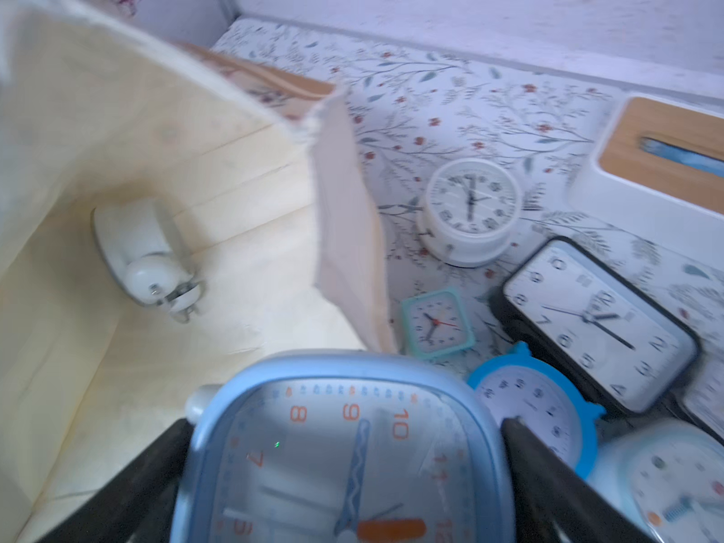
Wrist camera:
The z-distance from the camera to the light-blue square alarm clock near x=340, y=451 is 3.6 in.
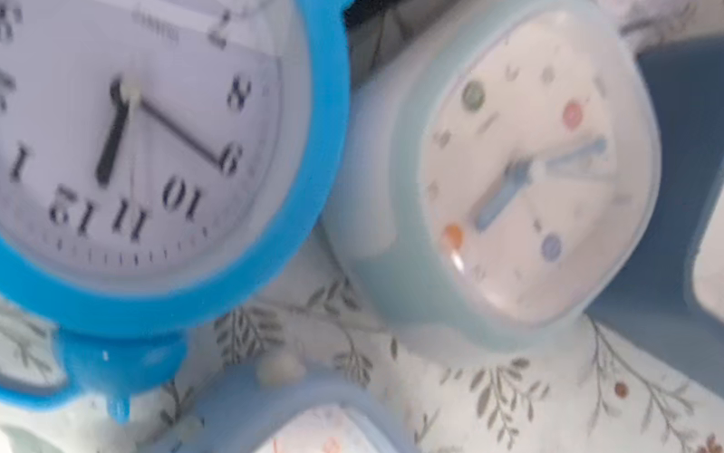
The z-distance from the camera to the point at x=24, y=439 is 5.8 in.
